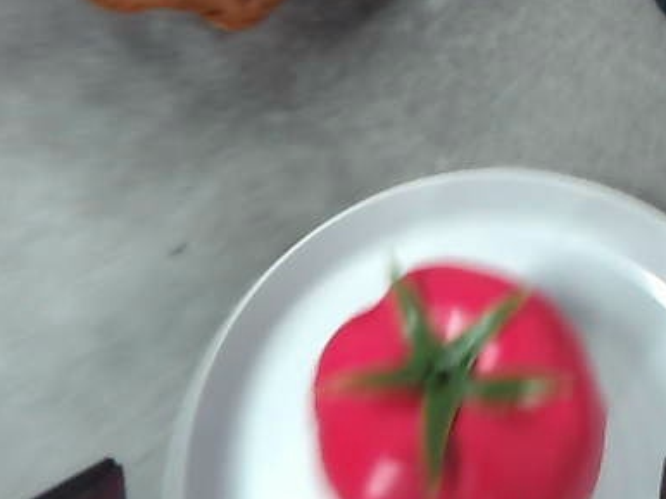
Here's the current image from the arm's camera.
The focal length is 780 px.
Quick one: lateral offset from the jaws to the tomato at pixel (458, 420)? Relative to the jaws, the side-to-side position of the tomato at pixel (458, 420) is 14 mm right.
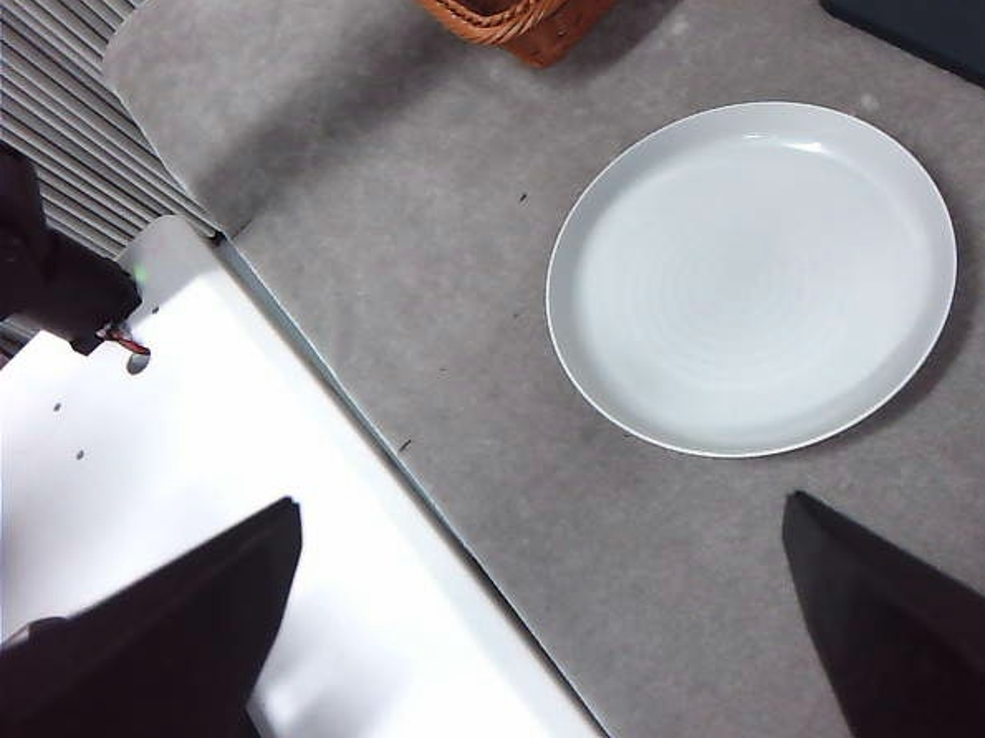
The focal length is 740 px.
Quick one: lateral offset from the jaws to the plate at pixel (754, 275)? Relative to the jaws, the side-to-side position of the plate at pixel (754, 275) is 102 mm right.
